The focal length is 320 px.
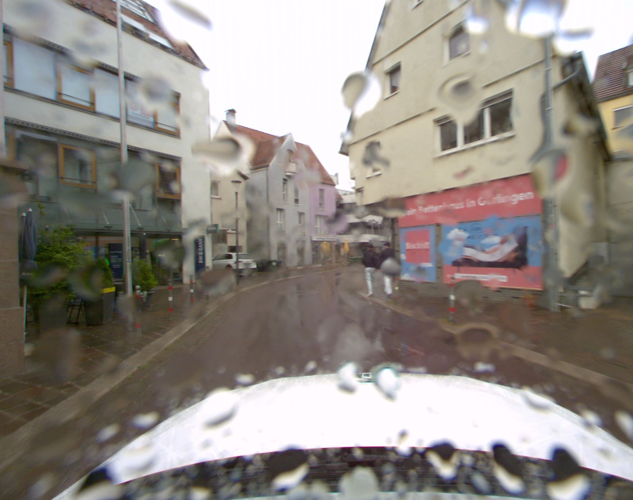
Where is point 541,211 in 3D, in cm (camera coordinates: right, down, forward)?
(541, -91, 695)

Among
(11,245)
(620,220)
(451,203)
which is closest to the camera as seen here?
(11,245)

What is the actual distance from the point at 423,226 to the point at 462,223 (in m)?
1.42

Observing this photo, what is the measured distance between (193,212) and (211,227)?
1.09 meters

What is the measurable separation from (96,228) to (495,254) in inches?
580

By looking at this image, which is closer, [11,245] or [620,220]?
[11,245]

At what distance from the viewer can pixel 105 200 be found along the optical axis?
15128mm

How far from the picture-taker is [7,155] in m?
4.60

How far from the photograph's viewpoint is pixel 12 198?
4.62m

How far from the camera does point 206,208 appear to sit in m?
17.9

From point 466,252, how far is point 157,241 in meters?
16.8

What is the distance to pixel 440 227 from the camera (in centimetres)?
956

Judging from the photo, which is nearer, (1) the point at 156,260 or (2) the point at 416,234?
(2) the point at 416,234

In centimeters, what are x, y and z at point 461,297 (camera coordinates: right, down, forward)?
(430, 139, 890)

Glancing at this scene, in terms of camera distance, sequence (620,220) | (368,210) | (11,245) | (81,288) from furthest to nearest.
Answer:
(620,220) > (368,210) > (81,288) > (11,245)

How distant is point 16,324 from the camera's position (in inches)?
181

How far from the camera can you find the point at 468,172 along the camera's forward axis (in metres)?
8.50

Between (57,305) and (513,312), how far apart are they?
30.8ft

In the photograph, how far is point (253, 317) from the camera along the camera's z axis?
26.4ft

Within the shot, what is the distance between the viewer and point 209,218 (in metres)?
18.0

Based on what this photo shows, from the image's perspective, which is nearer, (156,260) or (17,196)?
(17,196)

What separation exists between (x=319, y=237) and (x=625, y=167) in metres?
26.4

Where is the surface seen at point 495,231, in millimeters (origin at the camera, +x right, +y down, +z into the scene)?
(4827, -494, 7994)
